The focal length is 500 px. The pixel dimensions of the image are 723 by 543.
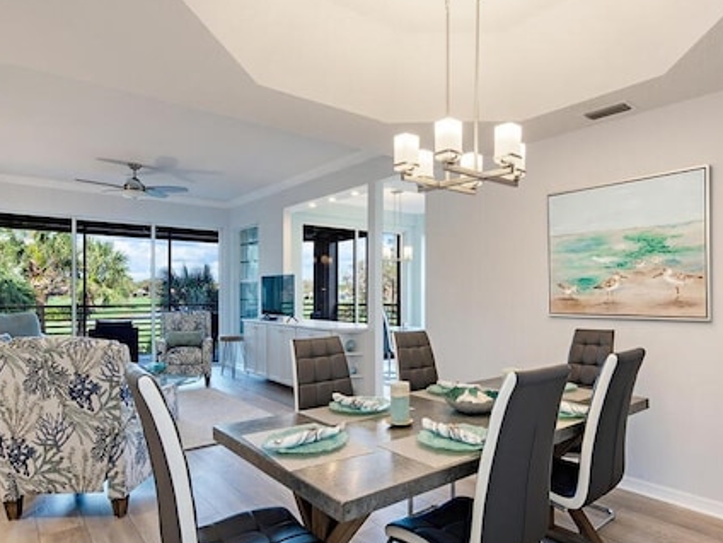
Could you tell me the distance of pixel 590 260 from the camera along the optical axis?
11.4ft

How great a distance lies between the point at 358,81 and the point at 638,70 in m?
1.71

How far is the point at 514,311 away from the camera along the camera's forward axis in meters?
4.04

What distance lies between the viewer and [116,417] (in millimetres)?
3129

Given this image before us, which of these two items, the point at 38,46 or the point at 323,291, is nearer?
the point at 38,46

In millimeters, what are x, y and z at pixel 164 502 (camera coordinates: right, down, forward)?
(-583, 698, 1560)

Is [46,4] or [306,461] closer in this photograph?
[306,461]

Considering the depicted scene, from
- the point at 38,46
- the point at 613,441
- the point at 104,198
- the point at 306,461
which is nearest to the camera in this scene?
the point at 306,461

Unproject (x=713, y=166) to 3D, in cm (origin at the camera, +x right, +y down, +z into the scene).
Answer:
(217, -65, 289)

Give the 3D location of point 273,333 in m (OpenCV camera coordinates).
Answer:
(-1.14, 0.85, 6.89)

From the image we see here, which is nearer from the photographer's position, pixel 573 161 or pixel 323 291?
pixel 573 161

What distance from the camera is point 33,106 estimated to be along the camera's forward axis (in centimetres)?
472

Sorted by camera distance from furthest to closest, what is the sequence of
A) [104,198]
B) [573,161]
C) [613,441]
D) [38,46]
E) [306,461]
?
[104,198]
[573,161]
[38,46]
[613,441]
[306,461]

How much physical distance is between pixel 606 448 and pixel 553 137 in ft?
8.24

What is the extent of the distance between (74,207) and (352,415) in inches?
278

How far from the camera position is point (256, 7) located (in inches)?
108

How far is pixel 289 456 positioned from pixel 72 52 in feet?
7.58

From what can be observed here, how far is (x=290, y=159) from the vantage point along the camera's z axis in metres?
6.10

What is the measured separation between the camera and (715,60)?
252cm

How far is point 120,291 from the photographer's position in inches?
329

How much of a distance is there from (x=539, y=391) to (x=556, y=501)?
912 mm

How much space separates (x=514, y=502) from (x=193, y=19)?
7.92 ft

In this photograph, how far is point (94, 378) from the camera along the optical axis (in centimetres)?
309
